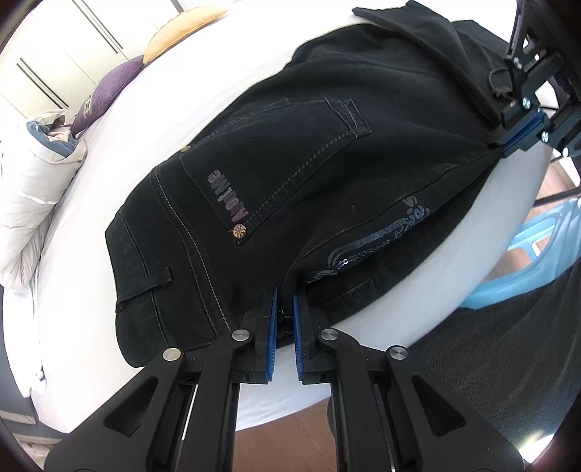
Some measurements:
Which is nearer to the camera, would you say: pixel (x=221, y=368) or pixel (x=212, y=113)?
pixel (x=221, y=368)
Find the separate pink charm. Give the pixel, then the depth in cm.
I can't spot any separate pink charm.
